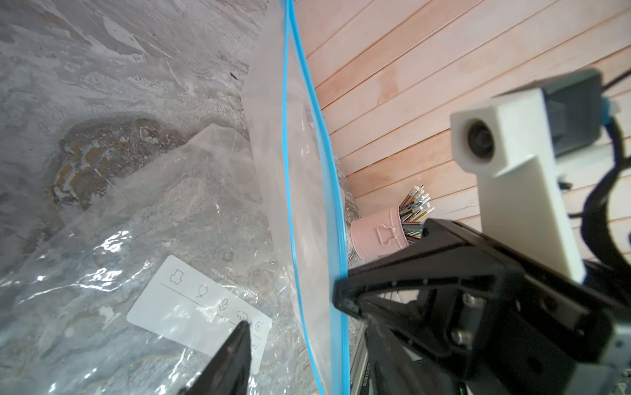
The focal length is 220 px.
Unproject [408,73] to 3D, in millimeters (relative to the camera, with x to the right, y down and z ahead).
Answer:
(219, -265, 488)

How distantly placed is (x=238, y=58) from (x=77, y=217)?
11.88 inches

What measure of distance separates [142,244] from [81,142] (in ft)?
0.28

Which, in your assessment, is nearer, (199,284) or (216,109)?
(199,284)

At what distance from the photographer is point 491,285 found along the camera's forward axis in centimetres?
10.4

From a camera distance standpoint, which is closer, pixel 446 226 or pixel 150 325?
pixel 446 226

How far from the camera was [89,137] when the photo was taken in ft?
0.56

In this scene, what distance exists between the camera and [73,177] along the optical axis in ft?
0.52

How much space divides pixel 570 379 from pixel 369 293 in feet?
0.26

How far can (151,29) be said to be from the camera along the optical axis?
24.2 centimetres

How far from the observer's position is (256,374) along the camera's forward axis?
0.23 metres

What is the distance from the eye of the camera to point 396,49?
0.48 m

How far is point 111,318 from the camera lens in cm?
15.4

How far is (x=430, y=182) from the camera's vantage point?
54.0 centimetres

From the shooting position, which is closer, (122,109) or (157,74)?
(122,109)

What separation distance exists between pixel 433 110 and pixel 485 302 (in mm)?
493

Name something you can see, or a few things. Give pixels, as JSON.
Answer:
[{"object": "zip-top bag", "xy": [306, 205]}]

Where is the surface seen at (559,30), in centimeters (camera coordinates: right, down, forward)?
(43.3, -27.9, 38.3)
